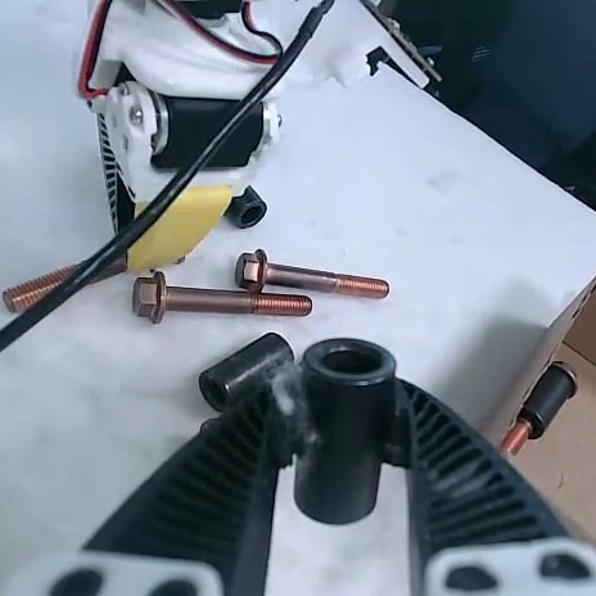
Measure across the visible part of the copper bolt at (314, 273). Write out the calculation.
True span ≈ 5.8 cm
Endpoints: (235, 269), (361, 276)
Span in the image = √((361 − 235)² + (276 − 269)²) = 126 px
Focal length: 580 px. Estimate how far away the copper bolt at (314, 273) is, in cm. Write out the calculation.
Depth = focal length × true span / span in the image = 580 × 5.8 / 126 = 26.7 cm
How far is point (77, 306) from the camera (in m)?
0.22
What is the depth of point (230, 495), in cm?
9.3
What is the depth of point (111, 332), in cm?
22.1
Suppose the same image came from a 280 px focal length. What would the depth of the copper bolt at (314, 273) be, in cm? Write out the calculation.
Depth = focal length × true span / span in the image = 280 × 5.8 / 126 = 12.9 cm
